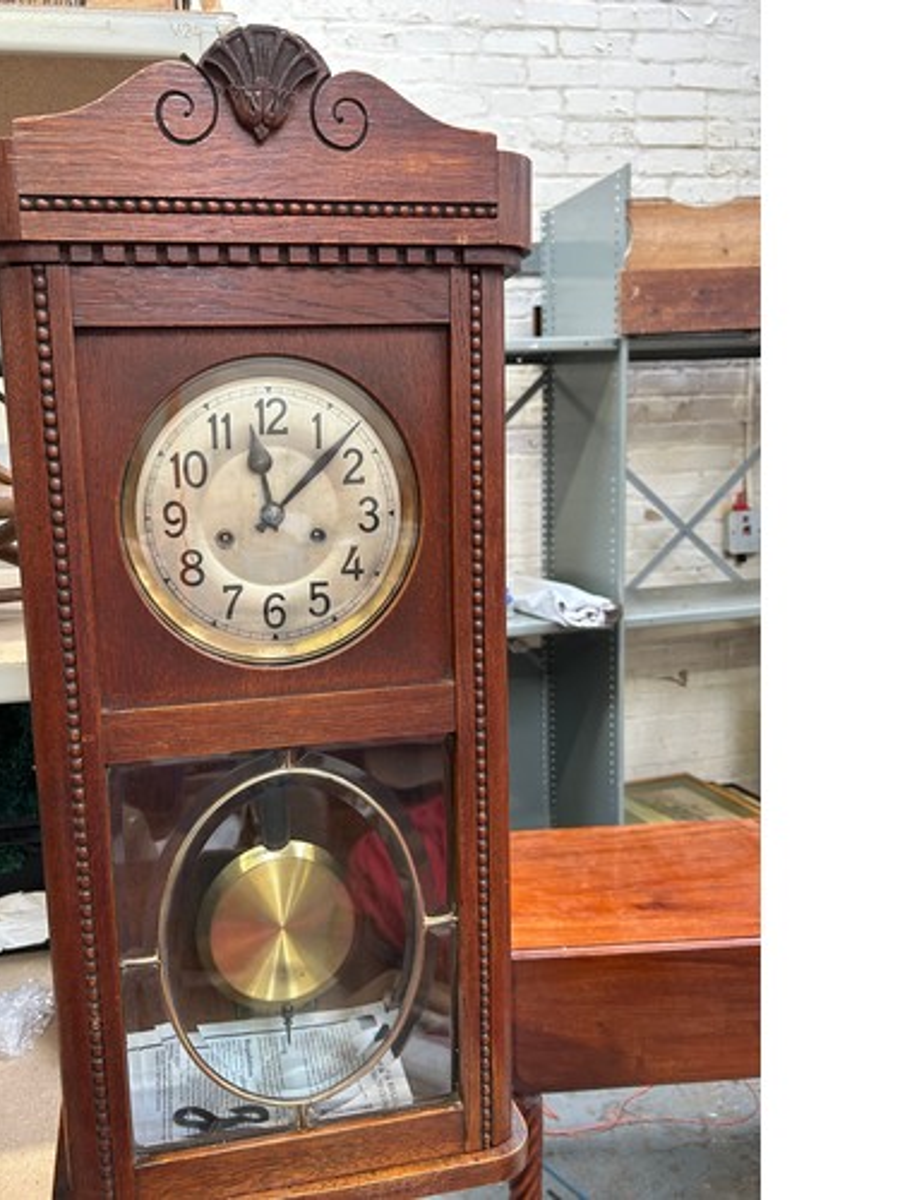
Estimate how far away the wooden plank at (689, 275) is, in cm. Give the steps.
Endpoints: (621, 273), (760, 273)
Physical size ~ 24.6 cm
Size in the image = 760 - 621 = 139 px
Focal length ~ 960 px
Depth = focal length * physical size / size in the image = 960 * 24.6 / 139 = 169.9 cm
